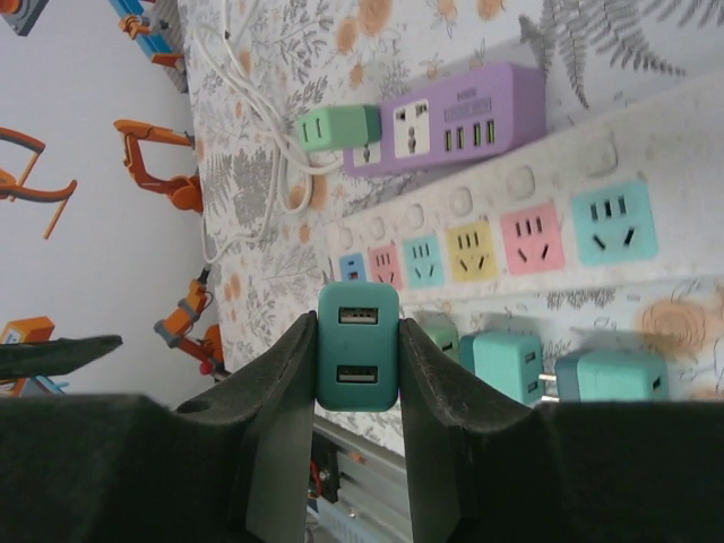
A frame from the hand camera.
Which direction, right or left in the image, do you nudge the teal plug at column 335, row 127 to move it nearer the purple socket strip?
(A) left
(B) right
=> (B)
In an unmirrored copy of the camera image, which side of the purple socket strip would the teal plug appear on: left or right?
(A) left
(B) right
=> (A)
